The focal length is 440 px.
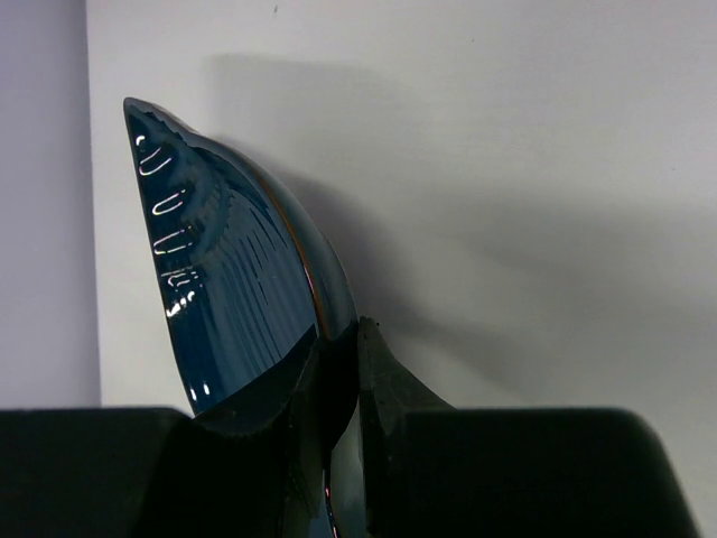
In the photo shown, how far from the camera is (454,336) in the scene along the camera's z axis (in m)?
0.162

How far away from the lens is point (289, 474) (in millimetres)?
68

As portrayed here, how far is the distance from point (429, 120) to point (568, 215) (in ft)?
0.197

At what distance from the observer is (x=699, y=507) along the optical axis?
11.7 centimetres

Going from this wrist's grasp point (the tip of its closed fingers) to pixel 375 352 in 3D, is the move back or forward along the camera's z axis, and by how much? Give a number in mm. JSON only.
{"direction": "back", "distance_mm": 38}

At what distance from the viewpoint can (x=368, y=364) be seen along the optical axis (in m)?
0.102

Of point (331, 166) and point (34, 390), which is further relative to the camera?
point (34, 390)

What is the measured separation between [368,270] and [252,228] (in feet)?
0.163

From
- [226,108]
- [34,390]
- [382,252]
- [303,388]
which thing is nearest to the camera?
[303,388]

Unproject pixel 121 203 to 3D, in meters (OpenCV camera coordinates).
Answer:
(-0.187, -0.054, 0.343)

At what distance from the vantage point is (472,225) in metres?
0.153

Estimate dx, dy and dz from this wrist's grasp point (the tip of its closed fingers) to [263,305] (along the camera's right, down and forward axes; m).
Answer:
(-0.033, -0.006, 0.028)

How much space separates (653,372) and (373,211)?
110mm

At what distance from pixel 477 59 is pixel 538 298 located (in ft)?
0.265

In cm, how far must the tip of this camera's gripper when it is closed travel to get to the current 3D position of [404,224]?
4.9

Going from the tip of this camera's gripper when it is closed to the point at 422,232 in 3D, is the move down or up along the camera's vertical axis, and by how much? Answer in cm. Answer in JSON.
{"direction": "up", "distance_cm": 3.4}

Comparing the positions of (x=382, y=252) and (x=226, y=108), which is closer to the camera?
(x=382, y=252)

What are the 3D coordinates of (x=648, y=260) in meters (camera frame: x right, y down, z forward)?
(0.078, -0.003, 0.119)

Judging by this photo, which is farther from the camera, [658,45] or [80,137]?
[80,137]

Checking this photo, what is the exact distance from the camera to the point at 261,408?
0.254 ft

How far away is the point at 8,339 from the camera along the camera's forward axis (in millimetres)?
391

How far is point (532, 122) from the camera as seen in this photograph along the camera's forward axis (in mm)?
136

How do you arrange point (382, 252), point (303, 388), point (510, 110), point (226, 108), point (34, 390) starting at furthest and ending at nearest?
point (34, 390), point (226, 108), point (382, 252), point (510, 110), point (303, 388)

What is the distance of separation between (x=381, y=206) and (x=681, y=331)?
10.7 cm

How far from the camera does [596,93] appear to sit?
0.405 ft

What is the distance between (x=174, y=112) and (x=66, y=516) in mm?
292

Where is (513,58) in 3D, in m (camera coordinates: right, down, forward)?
(0.048, -0.067, 0.138)
